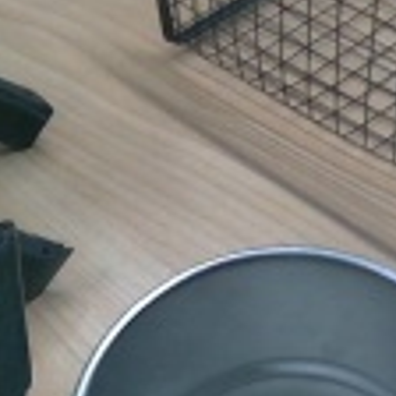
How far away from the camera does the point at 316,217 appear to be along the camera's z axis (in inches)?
10.87

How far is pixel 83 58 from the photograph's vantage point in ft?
1.193

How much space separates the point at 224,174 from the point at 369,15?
12.3cm

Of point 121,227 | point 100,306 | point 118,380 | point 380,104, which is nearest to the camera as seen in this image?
point 118,380

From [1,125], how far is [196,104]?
0.079 metres

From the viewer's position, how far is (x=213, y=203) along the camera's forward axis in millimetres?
287

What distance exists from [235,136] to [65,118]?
7.5 cm

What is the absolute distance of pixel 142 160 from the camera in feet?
1.014

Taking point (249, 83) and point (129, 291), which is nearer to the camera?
point (129, 291)

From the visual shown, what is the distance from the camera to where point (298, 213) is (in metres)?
0.278

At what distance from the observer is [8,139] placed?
1.038 feet

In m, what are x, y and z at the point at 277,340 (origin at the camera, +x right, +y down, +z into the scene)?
(0.019, 0.034, 0.180)

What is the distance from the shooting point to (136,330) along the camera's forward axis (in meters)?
0.158

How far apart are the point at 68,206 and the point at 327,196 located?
0.097 metres

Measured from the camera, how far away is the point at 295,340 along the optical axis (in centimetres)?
17.9

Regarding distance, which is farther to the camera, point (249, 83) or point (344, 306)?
point (249, 83)

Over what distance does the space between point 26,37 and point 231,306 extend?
0.251 meters

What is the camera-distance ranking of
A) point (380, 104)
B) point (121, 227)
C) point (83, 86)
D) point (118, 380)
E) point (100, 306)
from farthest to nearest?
point (83, 86)
point (380, 104)
point (121, 227)
point (100, 306)
point (118, 380)

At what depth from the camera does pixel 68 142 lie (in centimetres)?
32.2

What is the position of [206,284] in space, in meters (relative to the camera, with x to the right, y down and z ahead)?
(0.002, 0.019, 0.164)

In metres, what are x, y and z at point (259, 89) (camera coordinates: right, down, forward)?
(0.027, -0.046, 0.331)

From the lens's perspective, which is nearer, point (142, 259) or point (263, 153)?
point (142, 259)

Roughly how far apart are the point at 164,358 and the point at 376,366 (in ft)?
0.159
